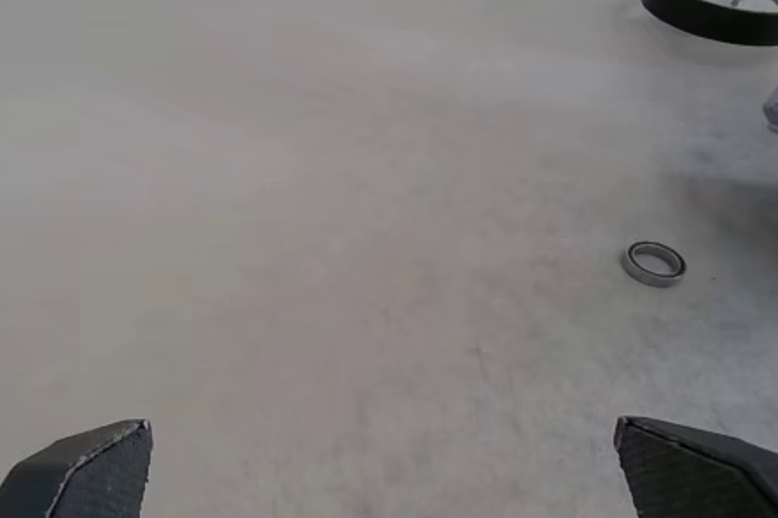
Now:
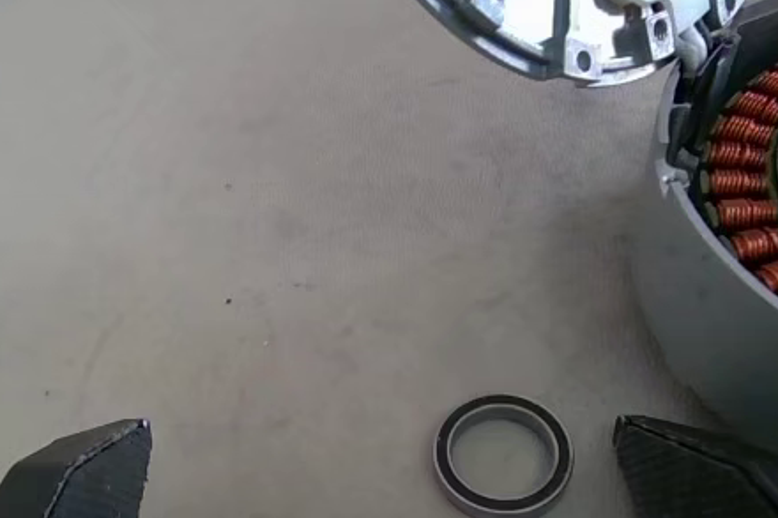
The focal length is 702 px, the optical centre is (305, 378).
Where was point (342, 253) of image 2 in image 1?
[569, 179]
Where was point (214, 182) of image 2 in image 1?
[497, 128]
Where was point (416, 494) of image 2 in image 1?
[602, 277]
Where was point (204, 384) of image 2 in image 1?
[494, 210]
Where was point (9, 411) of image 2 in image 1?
[383, 192]
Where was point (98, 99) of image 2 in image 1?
[421, 67]
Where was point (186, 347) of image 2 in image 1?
[483, 193]
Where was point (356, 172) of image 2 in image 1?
[579, 147]
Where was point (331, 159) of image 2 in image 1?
[565, 137]
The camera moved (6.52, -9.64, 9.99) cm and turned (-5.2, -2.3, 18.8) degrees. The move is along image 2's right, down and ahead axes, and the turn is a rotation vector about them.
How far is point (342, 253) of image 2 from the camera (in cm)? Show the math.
Same point in image 1: (569, 179)
Lens distortion: small
Without the rotation = (569, 179) rotated by (5.2, 2.3, -18.8) degrees = (518, 22)
Shift in y = 22 − 253 = -231 px
Pixels from centre = 22 − 378 = -356 px
Depth = (focal length × move down − pixels from centre × move ahead) / shift = (702 × (-9.64) − (-356) × 9.99) / (-231) = (-6767.28 − (-3556.44)) / (-231) = -3210.84 / (-231) = 13.9 cm
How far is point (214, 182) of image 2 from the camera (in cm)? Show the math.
Same point in image 1: (497, 128)
Lens distortion: small
Without the rotation = (497, 128) rotated by (5.2, 2.3, -18.8) degrees = (429, -5)
Shift in x = 429 − 214 = 215 px
Pixels from centre = 429 − 305 = 124 px
Depth = (focal length × move right − pixels from centre × move ahead) / shift = (702 × 6.52 − 124 × 9.99) / 215 = (4577.04 − 1238.76) / 215 = 3338.28 / 215 = 15.5 cm
